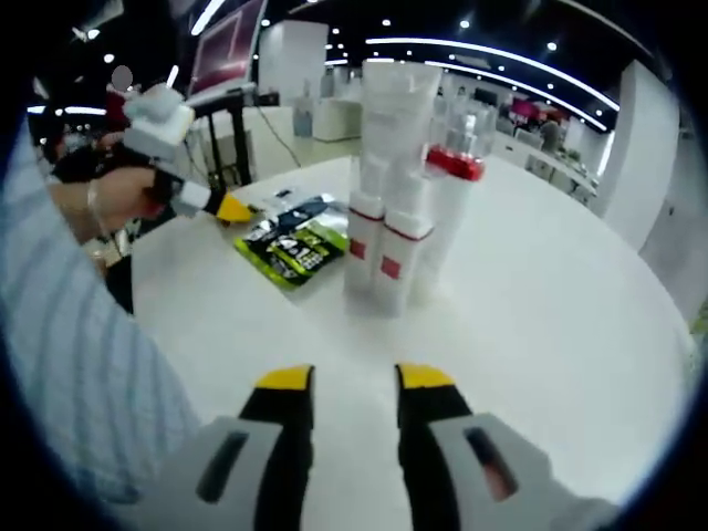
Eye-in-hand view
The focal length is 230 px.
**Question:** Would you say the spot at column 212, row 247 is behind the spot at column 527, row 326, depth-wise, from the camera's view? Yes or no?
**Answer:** Yes

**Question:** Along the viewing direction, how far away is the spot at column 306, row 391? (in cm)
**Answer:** ~8.2 cm

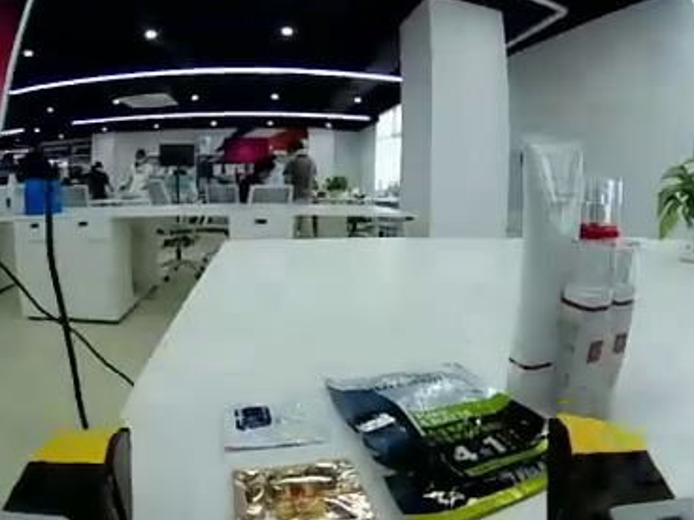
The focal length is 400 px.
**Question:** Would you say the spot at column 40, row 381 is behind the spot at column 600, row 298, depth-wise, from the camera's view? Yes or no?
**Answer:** Yes

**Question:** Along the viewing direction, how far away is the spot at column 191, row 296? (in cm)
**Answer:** ~50.2 cm

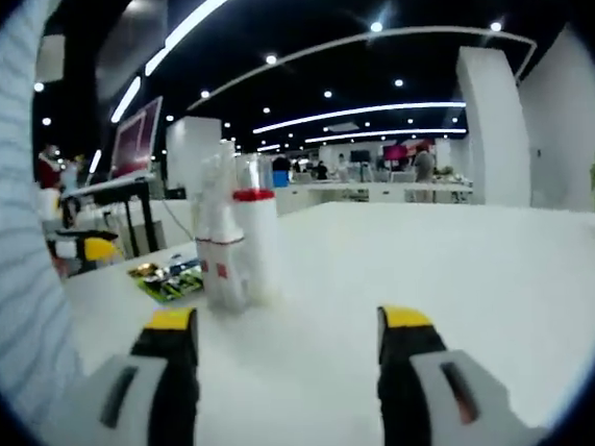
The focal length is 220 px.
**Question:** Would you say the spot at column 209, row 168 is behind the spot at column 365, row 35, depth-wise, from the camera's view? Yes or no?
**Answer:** No

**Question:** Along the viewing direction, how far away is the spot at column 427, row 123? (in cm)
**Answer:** ~417.0 cm

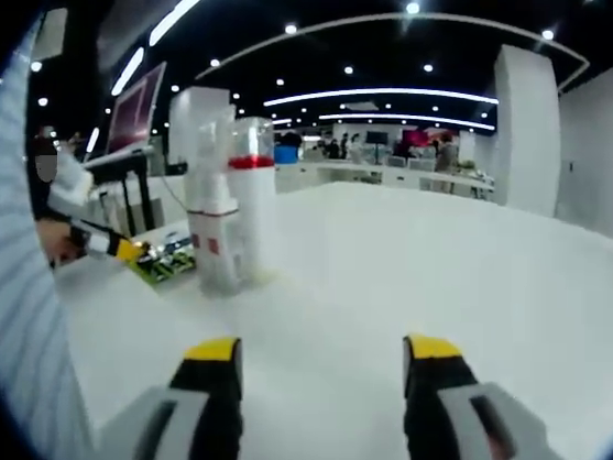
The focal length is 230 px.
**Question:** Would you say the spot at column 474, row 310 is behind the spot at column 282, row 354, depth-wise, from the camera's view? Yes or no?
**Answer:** Yes

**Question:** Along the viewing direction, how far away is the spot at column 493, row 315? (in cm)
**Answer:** ~16.3 cm

